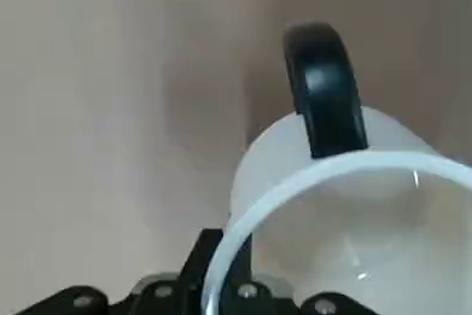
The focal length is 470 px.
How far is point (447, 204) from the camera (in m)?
0.168
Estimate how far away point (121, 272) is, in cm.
25.3
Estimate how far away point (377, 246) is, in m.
0.193
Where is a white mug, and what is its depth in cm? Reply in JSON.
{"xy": [405, 254], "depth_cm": 18.4}
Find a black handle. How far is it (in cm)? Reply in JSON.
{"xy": [324, 91], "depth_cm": 12.0}
